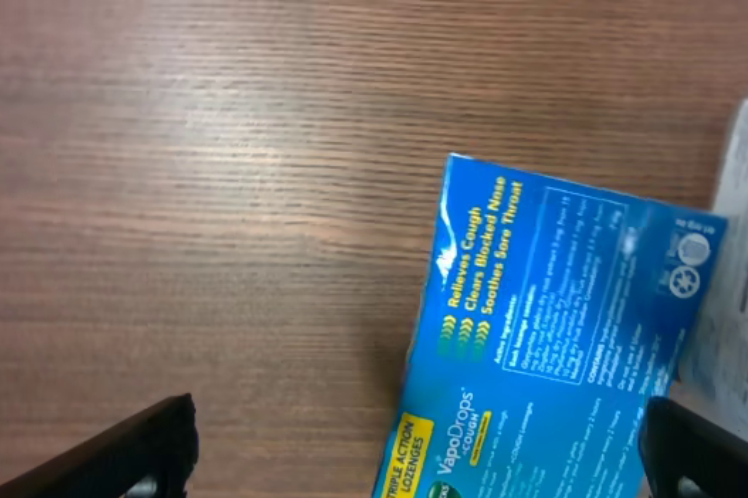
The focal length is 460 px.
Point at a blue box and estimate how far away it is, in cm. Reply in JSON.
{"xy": [572, 263], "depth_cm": 12.9}
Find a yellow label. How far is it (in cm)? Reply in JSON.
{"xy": [415, 427], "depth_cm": 13.8}
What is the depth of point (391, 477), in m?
0.143
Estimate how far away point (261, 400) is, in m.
0.174
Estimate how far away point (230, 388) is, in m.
0.174
